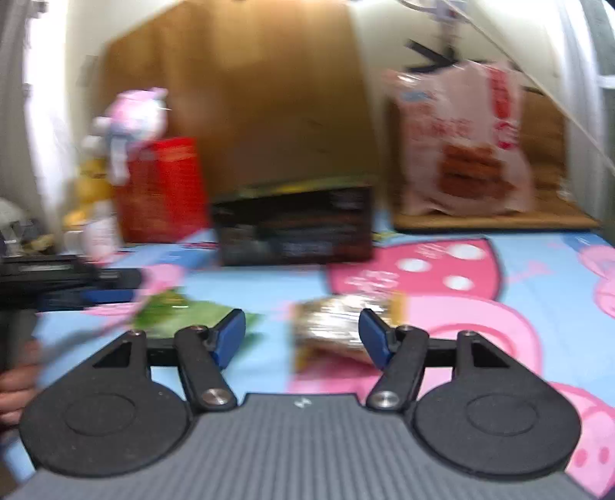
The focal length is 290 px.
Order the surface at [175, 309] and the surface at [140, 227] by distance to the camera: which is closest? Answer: The surface at [175, 309]
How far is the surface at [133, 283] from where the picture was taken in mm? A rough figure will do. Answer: 203 millimetres
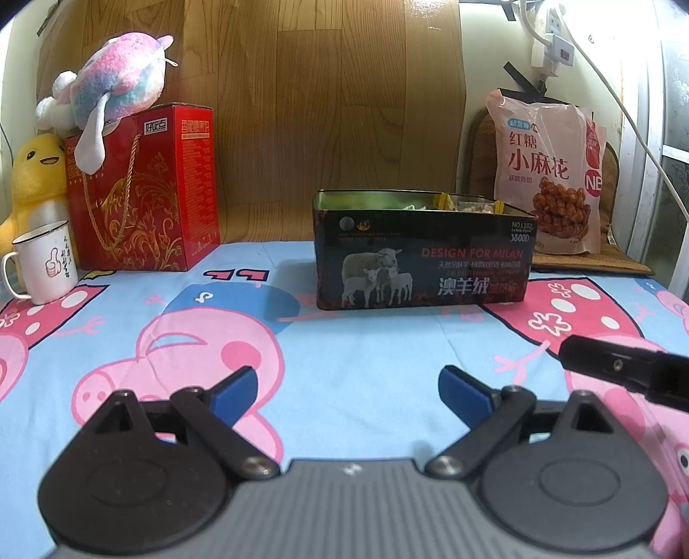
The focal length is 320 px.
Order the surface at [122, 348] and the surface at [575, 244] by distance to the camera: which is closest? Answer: The surface at [122, 348]
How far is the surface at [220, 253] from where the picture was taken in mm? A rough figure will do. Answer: 398 millimetres
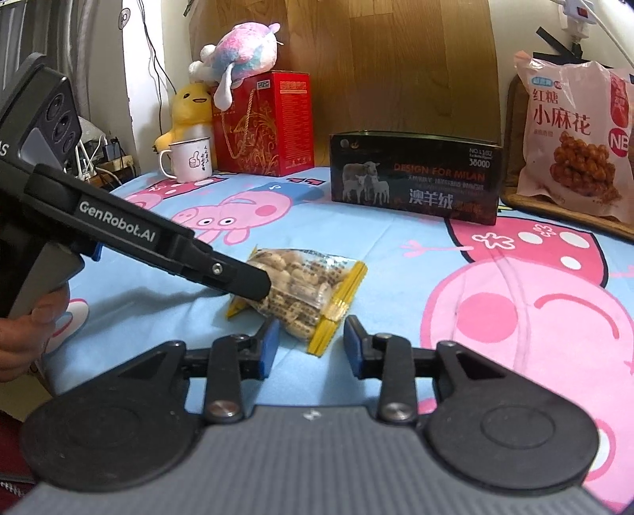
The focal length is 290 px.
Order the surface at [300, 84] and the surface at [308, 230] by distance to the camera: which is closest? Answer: The surface at [308, 230]
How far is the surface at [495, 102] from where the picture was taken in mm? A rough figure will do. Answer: 380 millimetres
